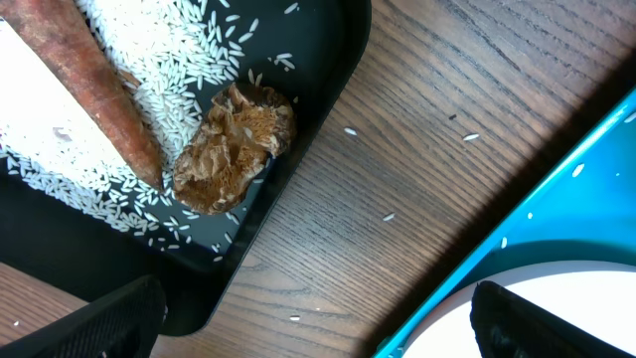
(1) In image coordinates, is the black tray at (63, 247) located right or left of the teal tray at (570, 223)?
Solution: left
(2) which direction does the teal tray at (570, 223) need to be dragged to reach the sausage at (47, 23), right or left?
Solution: left
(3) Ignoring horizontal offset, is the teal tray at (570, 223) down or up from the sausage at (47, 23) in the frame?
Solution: down
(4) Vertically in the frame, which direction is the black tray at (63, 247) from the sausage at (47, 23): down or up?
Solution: down
